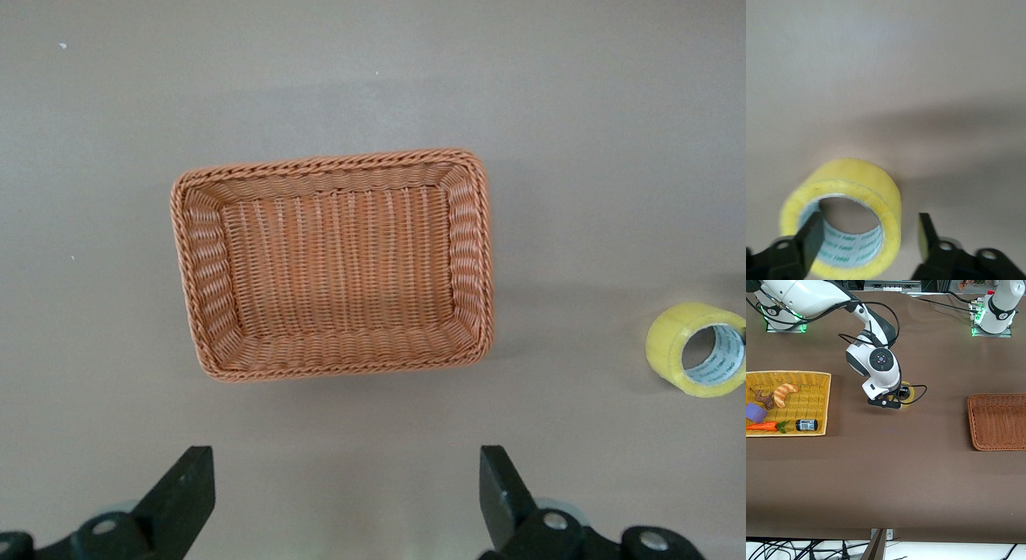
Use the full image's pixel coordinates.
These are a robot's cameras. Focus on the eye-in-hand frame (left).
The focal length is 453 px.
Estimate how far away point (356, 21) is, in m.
0.504
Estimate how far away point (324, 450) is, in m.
0.595
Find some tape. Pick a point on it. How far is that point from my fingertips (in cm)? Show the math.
Where the fingertips would meet: pixel (348, 456), depth ≈ 16.4 cm
Tape: pixel (682, 339), depth ≈ 53.8 cm
Ahead = object depth - fingertip depth = 53.8 - 16.4 = 37.4 cm
Right of the fingertips ≈ 37.7 cm
Down from the fingertips ≈ 0.4 cm
Total distance = √(ahead² + right² + down²) = √(37.4² + 37.7² + 0.4²) = 53.1 cm
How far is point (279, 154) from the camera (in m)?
0.530
